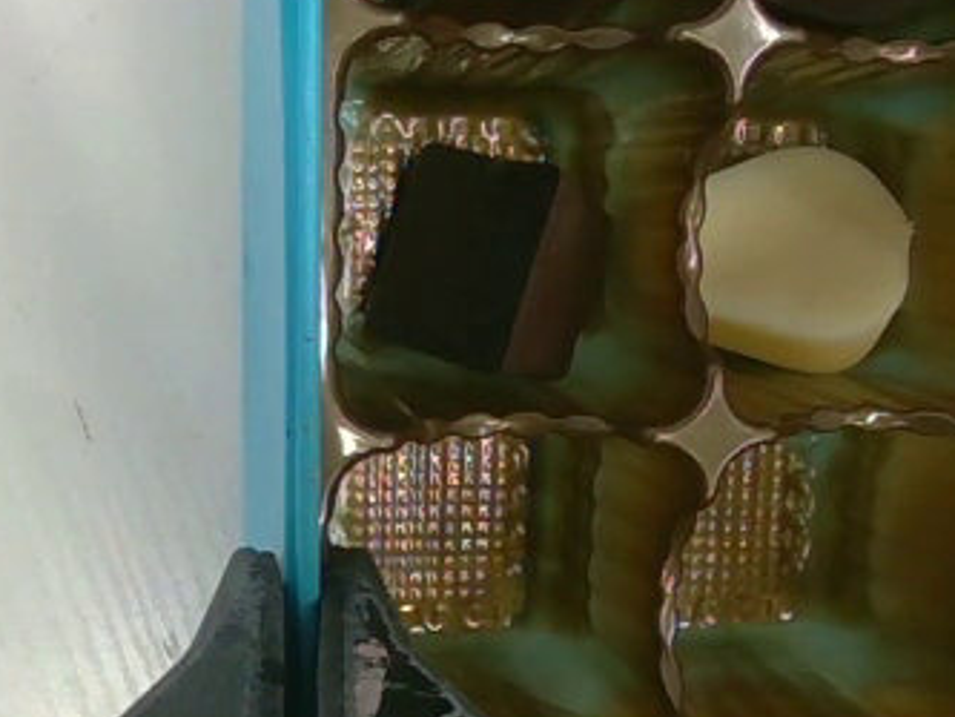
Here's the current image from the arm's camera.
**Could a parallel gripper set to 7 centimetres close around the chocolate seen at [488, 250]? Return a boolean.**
true

